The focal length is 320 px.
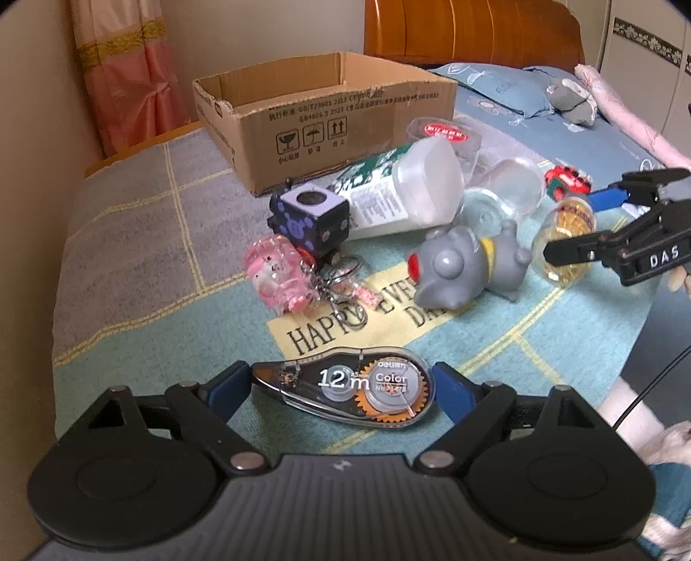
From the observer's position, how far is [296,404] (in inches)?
5.12

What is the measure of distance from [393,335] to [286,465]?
12.6cm

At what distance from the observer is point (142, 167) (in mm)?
312

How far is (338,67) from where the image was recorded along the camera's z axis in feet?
1.427

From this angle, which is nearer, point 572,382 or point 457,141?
point 572,382

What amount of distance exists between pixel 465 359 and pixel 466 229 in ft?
0.244

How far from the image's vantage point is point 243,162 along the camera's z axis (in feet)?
0.793

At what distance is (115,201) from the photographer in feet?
0.872

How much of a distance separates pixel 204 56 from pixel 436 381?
44.16 inches

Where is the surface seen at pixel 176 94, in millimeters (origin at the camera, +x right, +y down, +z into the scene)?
(-430, -507, 640)

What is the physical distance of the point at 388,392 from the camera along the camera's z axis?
0.125 m

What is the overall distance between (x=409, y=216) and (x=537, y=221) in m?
0.159

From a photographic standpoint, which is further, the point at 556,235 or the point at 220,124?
the point at 220,124

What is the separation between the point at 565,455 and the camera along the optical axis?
0.051m

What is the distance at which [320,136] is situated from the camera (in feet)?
0.827

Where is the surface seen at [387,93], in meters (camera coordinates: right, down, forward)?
(0.041, -0.180, 0.254)

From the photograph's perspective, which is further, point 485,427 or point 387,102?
point 387,102

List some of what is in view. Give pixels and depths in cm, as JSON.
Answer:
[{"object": "grey rubber toy", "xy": [464, 268], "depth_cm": 16.5}, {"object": "correction-tape dispenser", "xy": [352, 391], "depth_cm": 12.6}, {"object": "patterned blanket", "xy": [130, 242], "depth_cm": 22.4}]
